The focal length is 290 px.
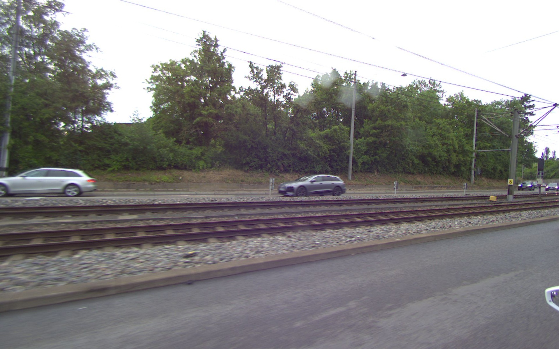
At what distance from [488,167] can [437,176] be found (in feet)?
59.1

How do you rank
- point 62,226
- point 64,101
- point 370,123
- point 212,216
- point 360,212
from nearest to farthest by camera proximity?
1. point 62,226
2. point 212,216
3. point 360,212
4. point 64,101
5. point 370,123

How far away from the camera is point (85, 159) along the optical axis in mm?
19786

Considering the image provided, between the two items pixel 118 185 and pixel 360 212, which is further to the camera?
pixel 118 185

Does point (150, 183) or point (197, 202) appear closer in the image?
point (197, 202)

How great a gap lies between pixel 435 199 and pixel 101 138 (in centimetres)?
2281

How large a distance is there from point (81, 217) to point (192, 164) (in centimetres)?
1625

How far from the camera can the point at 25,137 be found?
62.9 feet

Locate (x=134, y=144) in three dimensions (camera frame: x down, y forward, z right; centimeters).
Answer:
(-219, 2071, -1067)

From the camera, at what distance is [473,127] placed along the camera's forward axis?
45930 mm

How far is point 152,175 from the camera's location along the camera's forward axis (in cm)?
2107

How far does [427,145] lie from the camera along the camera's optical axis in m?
38.9

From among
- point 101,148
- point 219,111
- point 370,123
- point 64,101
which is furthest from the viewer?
point 370,123

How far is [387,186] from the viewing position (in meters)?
33.0

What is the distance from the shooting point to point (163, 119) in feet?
95.7

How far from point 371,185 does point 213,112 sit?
60.4ft

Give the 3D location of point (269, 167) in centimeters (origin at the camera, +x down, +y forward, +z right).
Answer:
(-84, 2692, -113)

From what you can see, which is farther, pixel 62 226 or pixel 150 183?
pixel 150 183

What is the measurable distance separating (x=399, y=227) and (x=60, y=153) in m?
21.5

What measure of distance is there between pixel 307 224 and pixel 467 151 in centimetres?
4491

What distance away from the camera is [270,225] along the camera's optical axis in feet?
24.0

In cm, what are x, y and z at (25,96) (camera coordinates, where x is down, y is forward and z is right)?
(-478, 1776, -1587)

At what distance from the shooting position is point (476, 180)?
46.3m
